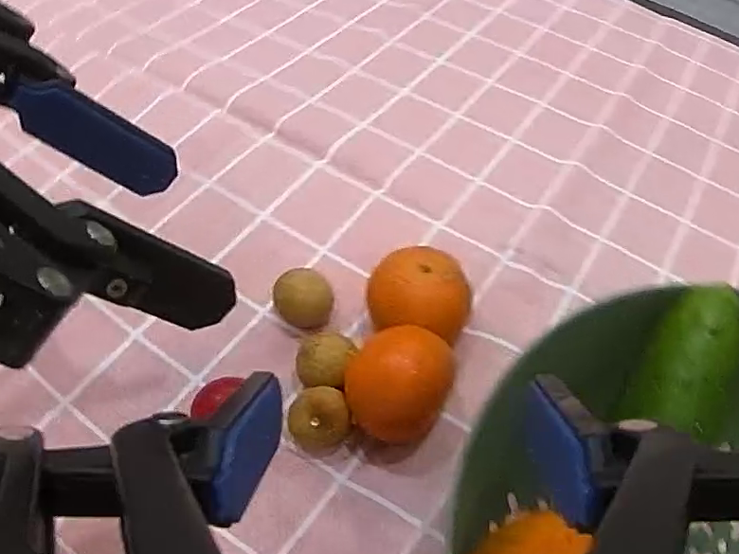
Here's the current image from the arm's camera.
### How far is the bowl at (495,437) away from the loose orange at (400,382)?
About 5.2 cm, straight-line.

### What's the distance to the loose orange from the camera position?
25.6 cm from the camera.

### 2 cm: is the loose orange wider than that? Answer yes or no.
Yes

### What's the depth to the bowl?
It's roughly 21.4 cm from the lens.

